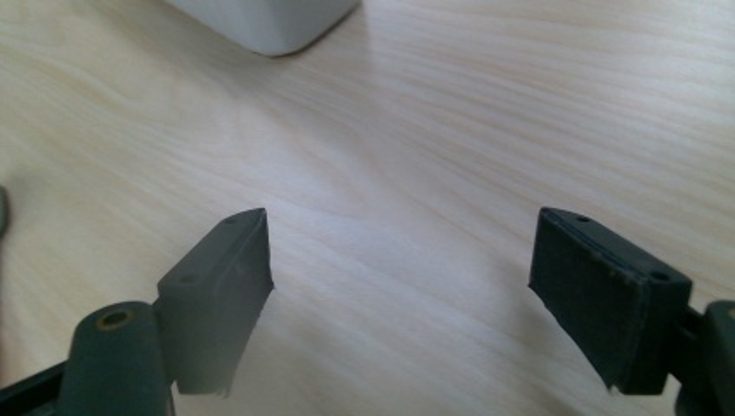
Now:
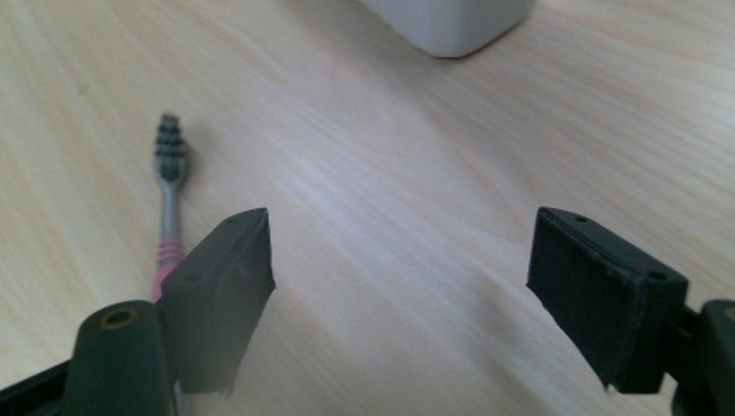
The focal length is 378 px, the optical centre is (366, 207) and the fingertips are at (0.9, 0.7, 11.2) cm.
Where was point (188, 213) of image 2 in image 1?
[14, 261]
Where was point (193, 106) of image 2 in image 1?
[23, 149]
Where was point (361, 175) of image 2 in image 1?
[201, 184]
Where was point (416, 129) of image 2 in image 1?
[256, 128]
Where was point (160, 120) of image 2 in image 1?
out of view
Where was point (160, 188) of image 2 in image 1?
out of view
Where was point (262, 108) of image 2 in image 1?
[99, 137]
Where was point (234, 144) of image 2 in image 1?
[67, 179]
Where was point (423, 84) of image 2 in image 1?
[262, 84]
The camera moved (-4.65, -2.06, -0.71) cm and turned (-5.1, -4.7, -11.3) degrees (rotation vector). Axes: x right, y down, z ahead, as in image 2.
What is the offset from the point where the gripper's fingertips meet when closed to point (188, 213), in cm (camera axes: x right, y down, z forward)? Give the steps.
Same point in image 1: (14, 261)
Lens distortion: small
Corrected for the turn = (14, 261) rotated by (5.1, 4.7, 11.3) degrees = (68, 163)
Disparity in x = 68 - 188 = -120 px
Pixels from centre = 68 - 366 = -298 px
Depth = (focal length × move right - pixels from centre × move ahead) / disparity = (378 × (-4.65) - (-298) × (-0.71)) / (-120) = (-1757.7 - 211.58) / (-120) = -1969.28 / (-120) = 16.4 cm
Right of the camera = (x - centre x) × depth / focal length = (188 - 366) × 16.4 / 378 = -7.7 cm
Down from the camera = (y - centre y) × depth / focal length = (213 - 207) × 16.4 / 378 = 0.3 cm
From the fingertips = (right, down, depth) - fingertips = (-7.7, 0.3, 16.4) - (0.9, 0.7, 11.2) = (-8.6, -0.4, 5.2) cm
Between the fingers? no
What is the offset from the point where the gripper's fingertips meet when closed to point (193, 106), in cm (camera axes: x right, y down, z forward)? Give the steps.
Same point in image 1: (23, 149)
Lens distortion: small
Corrected for the turn = (23, 149) rotated by (5.1, 4.7, 11.3) degrees = (88, 58)
Disparity in x = 88 - 193 = -105 px
Pixels from centre = 88 - 366 = -278 px
Depth = (focal length × move right - pixels from centre × move ahead) / disparity = (378 × (-4.65) - (-278) × (-0.71)) / (-105) = (-1757.7 - 197.38) / (-105) = -1955.08 / (-105) = 18.6 cm
Right of the camera = (x - centre x) × depth / focal length = (193 - 366) × 18.6 / 378 = -8.5 cm
Down from the camera = (y - centre y) × depth / focal length = (106 - 207) × 18.6 / 378 = -5.0 cm
From the fingertips = (right, down, depth) - fingertips = (-8.5, -5.0, 18.6) - (0.9, 0.7, 11.2) = (-9.4, -5.7, 7.4) cm
Between the fingers? no
